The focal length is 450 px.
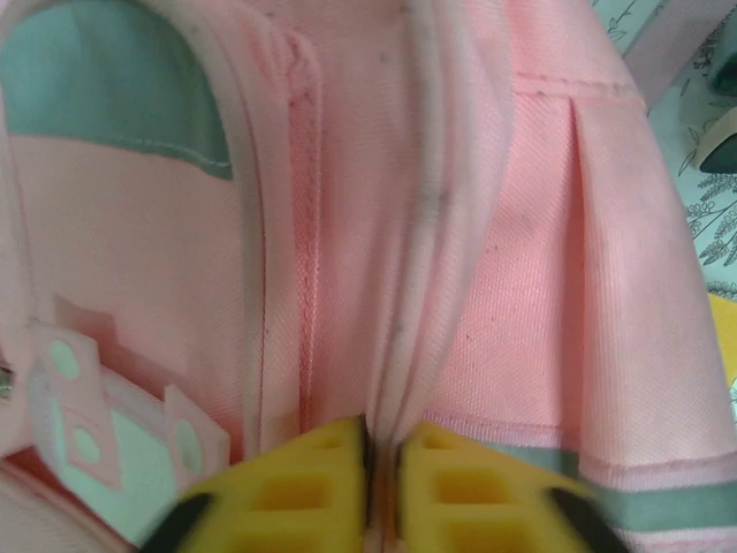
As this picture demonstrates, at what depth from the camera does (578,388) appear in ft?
0.315

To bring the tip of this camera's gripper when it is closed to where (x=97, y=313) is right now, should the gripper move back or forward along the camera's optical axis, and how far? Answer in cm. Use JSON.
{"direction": "forward", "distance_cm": 3.8}

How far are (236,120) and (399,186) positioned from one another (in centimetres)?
3.6

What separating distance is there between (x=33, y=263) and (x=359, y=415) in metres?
0.116

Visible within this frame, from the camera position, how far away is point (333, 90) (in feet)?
0.283

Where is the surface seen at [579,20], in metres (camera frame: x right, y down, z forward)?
(0.042, -0.052, 0.089)

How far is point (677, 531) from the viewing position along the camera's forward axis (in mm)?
92

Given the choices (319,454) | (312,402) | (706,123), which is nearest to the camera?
(319,454)

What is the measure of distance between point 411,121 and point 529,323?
0.049 m

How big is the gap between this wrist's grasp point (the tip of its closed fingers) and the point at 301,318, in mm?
31

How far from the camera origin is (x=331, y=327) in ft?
0.311

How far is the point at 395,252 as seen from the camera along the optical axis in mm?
81

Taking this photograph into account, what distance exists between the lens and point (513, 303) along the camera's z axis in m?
0.094

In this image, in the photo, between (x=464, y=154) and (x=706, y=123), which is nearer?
(x=464, y=154)

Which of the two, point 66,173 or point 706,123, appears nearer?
point 66,173

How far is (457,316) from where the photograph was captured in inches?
3.18

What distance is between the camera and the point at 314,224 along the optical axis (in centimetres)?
9.2

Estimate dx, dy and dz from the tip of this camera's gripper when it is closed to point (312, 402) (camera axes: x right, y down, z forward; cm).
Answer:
(-1.5, -0.6, 0.8)

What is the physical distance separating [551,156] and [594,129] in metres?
0.011

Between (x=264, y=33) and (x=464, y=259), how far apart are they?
6.1 cm

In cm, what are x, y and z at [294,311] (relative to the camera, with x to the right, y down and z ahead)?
(-1.7, 0.7, 9.6)

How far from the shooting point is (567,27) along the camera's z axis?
0.288 ft

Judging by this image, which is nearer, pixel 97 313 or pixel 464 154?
pixel 464 154

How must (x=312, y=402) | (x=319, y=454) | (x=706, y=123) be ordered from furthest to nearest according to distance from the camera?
(x=706, y=123)
(x=312, y=402)
(x=319, y=454)

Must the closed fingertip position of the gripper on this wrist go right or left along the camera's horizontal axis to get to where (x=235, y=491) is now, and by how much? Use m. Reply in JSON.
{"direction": "left", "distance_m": 0.021}

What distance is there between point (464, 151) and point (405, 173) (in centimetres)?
1.1

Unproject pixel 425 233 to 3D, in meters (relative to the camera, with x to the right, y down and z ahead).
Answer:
(0.009, -0.008, 0.077)
